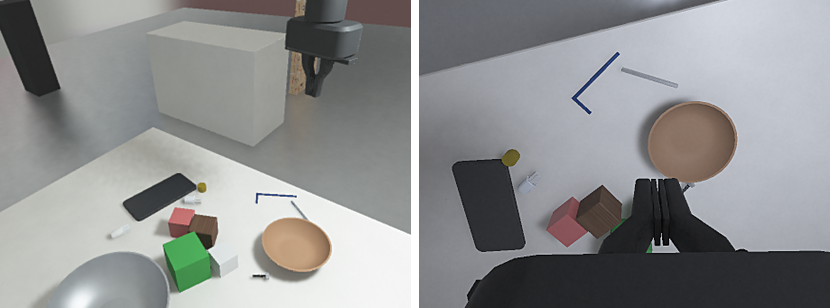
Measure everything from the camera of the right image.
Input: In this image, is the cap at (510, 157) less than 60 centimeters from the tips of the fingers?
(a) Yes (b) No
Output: a
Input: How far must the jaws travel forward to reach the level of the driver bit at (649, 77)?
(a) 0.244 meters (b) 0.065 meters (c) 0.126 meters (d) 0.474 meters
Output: a
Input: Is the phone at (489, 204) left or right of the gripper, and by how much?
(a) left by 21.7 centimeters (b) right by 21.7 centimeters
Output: a
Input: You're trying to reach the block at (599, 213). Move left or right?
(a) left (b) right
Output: a
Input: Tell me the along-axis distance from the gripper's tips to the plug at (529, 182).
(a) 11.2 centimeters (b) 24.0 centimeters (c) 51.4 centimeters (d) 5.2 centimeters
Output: b
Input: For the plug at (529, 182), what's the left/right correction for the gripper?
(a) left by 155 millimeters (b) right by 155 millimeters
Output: a
